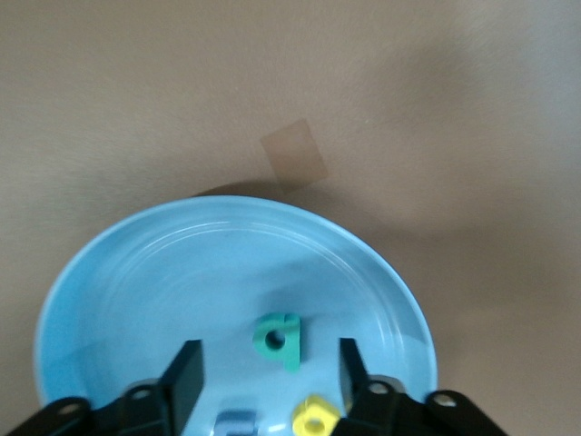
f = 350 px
The blue plate at <135, 272> lies roughly 79 millimetres from the fingertips.
